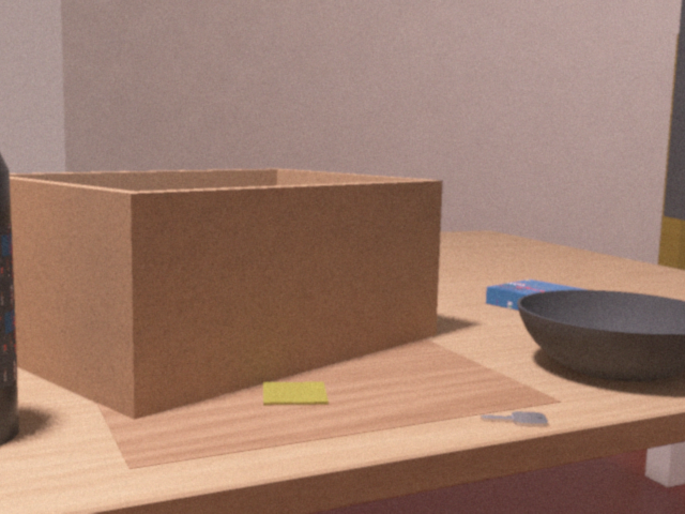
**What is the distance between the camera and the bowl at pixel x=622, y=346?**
677 mm

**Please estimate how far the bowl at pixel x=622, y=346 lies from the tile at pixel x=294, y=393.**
280 mm

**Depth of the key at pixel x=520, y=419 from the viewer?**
617 mm

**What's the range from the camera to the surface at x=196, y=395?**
647 mm

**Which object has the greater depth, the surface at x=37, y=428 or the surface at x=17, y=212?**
the surface at x=17, y=212

